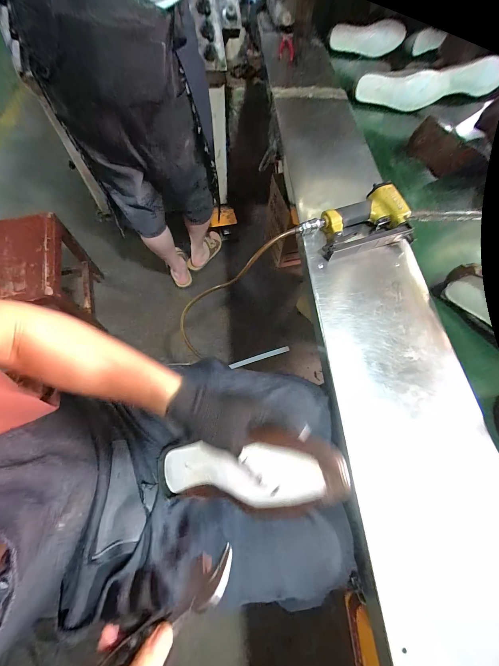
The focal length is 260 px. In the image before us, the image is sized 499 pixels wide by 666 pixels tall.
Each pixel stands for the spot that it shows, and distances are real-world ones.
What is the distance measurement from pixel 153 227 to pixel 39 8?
52.9 centimetres

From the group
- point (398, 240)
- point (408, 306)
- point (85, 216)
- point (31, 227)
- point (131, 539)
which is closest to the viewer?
point (131, 539)

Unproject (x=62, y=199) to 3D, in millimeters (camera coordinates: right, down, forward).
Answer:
(-1062, -764, 1467)

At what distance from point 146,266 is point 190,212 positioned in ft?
1.659

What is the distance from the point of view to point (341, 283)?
483mm

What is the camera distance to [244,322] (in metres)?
1.315

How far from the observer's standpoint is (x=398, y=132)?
94.0cm

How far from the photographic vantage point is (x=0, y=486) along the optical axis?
19.8cm

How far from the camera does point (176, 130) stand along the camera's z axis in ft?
2.087

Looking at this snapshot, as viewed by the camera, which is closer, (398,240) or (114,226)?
(398,240)

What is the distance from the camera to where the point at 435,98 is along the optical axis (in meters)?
0.812

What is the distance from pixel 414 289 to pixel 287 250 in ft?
2.847

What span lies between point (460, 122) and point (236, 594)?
1588mm

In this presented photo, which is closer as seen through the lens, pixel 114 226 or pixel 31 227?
pixel 31 227

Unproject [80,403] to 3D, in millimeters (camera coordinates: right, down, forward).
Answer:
(-248, 104, 381)

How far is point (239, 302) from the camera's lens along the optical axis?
1365 millimetres

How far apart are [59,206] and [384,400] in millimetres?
1842

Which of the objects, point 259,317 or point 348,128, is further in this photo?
point 259,317

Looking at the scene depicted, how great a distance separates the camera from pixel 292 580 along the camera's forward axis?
0.328 m

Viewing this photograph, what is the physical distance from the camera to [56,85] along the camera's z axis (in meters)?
0.556

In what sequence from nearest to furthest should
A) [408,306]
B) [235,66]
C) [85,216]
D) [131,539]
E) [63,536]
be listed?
[63,536], [131,539], [408,306], [235,66], [85,216]

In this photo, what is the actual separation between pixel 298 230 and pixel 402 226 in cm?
20.7

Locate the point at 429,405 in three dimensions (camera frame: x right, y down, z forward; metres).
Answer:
(0.279, 0.111, 0.393)
